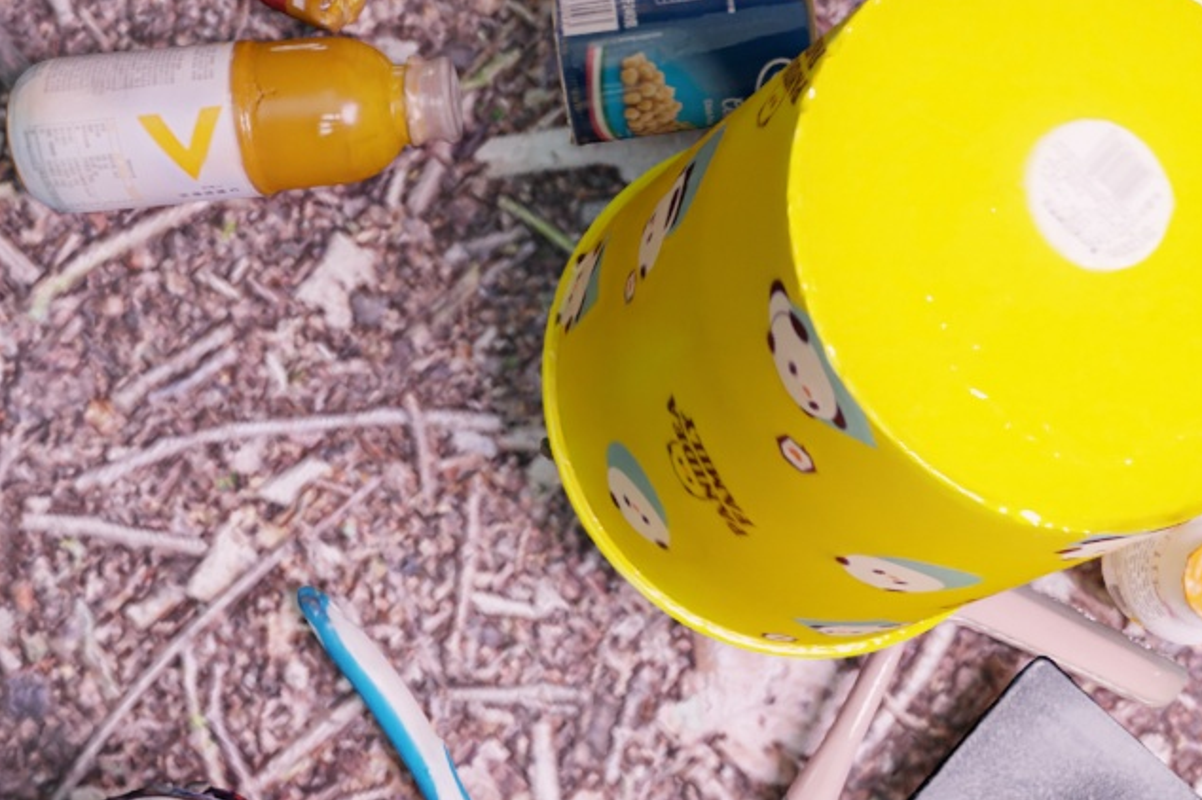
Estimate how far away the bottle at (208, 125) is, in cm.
75.7
